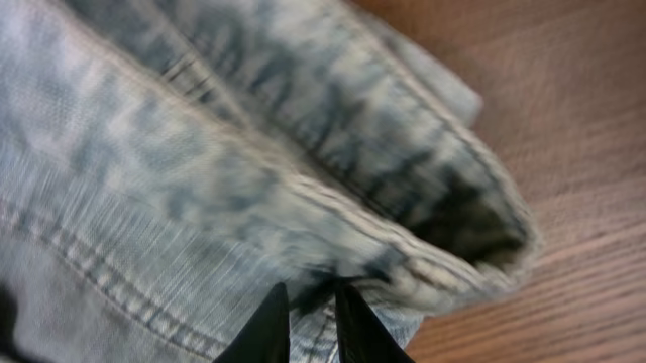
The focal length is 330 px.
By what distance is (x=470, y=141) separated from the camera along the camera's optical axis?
13.1 centimetres

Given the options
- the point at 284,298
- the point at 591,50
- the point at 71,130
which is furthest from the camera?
the point at 71,130

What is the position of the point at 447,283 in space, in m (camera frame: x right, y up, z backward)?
(0.048, -0.039, -0.121)

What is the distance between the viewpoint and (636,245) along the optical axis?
14.0 cm

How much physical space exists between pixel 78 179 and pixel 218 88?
0.084 metres

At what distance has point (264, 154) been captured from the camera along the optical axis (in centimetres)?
13.9

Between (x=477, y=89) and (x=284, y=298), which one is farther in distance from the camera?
(x=477, y=89)

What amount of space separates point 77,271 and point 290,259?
11.1cm

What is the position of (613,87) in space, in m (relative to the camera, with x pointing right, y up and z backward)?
(0.117, 0.037, -0.130)

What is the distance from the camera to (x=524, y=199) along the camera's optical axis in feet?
0.451

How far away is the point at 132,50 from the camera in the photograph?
0.139 m

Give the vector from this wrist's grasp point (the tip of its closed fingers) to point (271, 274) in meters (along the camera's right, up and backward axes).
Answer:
(-0.023, -0.009, -0.057)

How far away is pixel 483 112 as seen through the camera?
13.2cm

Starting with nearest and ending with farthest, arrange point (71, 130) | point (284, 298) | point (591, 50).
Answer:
point (284, 298)
point (591, 50)
point (71, 130)

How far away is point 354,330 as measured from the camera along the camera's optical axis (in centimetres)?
6.7

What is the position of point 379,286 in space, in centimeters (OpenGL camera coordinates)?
(2.3, -4.2, -12.8)

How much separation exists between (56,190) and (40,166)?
1.3 centimetres

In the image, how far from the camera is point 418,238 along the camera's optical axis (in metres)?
0.144

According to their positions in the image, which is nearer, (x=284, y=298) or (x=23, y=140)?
(x=284, y=298)

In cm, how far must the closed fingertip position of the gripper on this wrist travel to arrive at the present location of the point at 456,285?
5.9

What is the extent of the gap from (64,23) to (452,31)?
155 millimetres

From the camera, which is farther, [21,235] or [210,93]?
[21,235]

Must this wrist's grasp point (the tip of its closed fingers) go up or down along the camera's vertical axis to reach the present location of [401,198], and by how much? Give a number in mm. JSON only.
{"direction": "up", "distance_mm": 27}

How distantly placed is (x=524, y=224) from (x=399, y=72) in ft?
0.268

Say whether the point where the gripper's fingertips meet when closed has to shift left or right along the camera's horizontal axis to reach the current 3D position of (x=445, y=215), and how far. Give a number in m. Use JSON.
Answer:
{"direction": "right", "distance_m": 0.054}

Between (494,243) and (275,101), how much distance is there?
0.110m

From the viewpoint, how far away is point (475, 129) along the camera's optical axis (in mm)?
133
